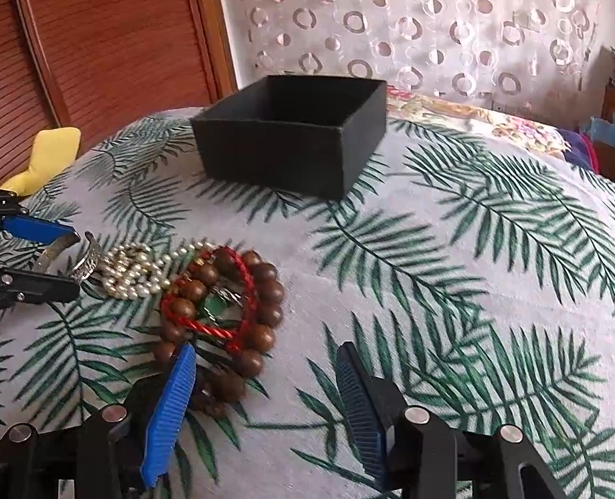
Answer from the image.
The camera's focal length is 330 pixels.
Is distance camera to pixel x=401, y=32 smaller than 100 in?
yep
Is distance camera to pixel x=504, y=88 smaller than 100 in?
yep
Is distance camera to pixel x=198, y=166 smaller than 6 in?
nope
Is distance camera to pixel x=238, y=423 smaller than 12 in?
yep
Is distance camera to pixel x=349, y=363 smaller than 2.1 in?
nope
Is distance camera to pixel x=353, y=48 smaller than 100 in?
yep
